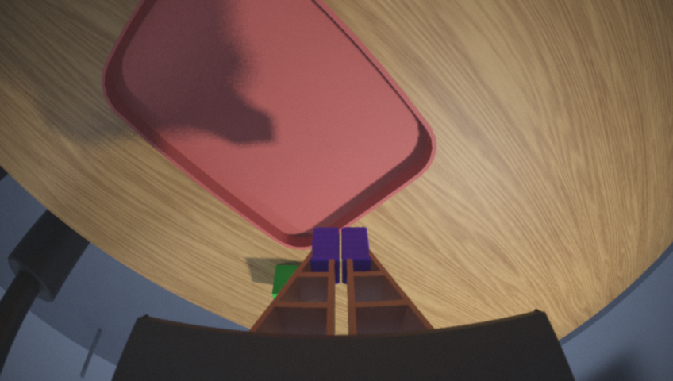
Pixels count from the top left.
The tray at pixel <268, 109> sits 13.5 centimetres from the camera.
Out of pixel <41, 239> and pixel <450, 12>, the one further from the camera is pixel <41, 239>.
Of pixel <455, 205> and pixel <541, 29>, the one with the larger depth is pixel <455, 205>.
Measured from the camera, the farther of pixel <225, 63> and pixel <293, 264> is pixel <293, 264>.
Pixel <633, 96> appears at a camera distance of 12.8 centimetres.
Going straight from pixel <455, 205> to the tray at pixel <268, 109> covers 12.9 centimetres.
distance from pixel <41, 239> to pixel <633, 96> is roughly 63.4 centimetres
